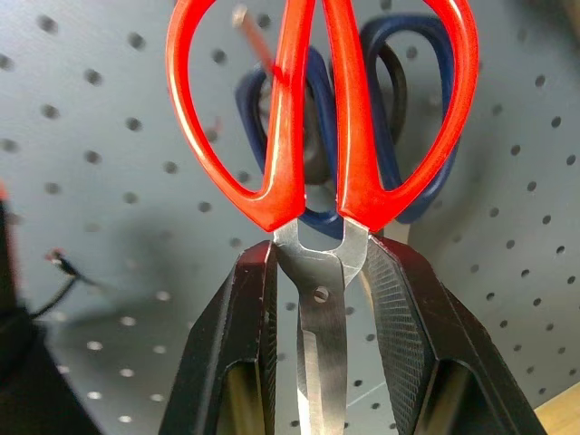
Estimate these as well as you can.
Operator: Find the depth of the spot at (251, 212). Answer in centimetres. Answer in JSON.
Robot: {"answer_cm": 9.9}
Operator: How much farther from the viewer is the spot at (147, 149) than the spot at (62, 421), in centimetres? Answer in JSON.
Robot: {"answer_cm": 3.9}
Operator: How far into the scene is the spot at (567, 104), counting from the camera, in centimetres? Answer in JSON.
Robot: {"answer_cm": 18.5}
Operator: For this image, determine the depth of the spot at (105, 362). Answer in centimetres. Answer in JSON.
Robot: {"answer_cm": 20.9}
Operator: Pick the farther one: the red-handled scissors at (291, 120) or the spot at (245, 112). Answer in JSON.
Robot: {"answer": "spot at (245, 112)"}
